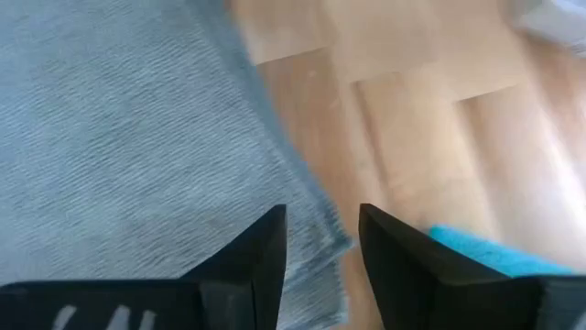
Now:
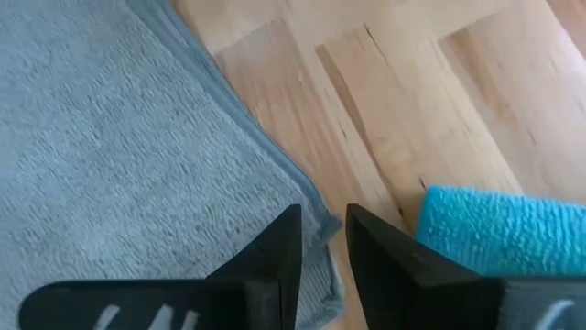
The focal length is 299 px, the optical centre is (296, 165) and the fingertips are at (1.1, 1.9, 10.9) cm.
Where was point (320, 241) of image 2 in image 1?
[327, 255]
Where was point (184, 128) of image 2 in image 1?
[214, 124]
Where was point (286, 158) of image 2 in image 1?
[306, 172]
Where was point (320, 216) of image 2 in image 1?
[334, 232]
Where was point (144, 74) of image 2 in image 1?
[186, 66]
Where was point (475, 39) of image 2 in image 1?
[483, 107]
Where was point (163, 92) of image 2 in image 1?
[202, 86]
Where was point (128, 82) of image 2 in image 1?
[169, 69]
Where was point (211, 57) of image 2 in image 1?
[254, 67]
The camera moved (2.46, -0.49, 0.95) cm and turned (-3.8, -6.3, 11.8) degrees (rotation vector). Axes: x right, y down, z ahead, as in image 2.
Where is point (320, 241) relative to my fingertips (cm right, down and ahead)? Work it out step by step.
Match in image 1: (327, 255)
Lens distortion: small
Corrected for the turn = (327, 255) rotated by (3.8, 6.3, -11.8) degrees = (376, 224)
Disparity in x = 376 - 320 = 56 px
Pixels from centre = 376 - 296 = 80 px
Depth = (focal length · move right - pixels from centre · move ahead) / disparity = (299 · 2.46 - 80 · 0.95) / 56 = (735.54 - 76) / 56 = 659.54 / 56 = 11.8 cm
Right of the camera = (x - centre x) · depth / focal length = (320 - 296) · 11.8 / 299 = 0.9 cm
Down from the camera = (y - centre y) · depth / focal length = (241 - 165) · 11.8 / 299 = 3.0 cm
Offset = (right, down, depth) - fingertips = (0.9, 3.0, 11.8) - (1.1, 1.9, 10.9) = (-0.2, 1.1, 0.9) cm
Would closing now pinch that exact spot? maybe
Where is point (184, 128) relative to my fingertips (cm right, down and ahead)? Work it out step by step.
Match in image 1: (214, 124)
Lens distortion: small
Corrected for the turn = (214, 124) rotated by (3.8, 6.3, -11.8) degrees = (239, 119)
Disparity in x = 239 - 184 = 55 px
Pixels from centre = 239 - 296 = -57 px
Depth = (focal length · move right - pixels from centre · move ahead) / disparity = (299 · 2.46 - (-57) · 0.95) / 55 = (735.54 - (-54.15)) / 55 = 789.69 / 55 = 14.4 cm
Right of the camera = (x - centre x) · depth / focal length = (184 - 296) · 14.4 / 299 = -5.4 cm
Down from the camera = (y - centre y) · depth / focal length = (128 - 165) · 14.4 / 299 = -1.8 cm
Offset = (right, down, depth) - fingertips = (-5.4, -1.8, 14.4) - (1.1, 1.9, 10.9) = (-6.5, -3.7, 3.5) cm
Would closing now pinch that exact spot? no
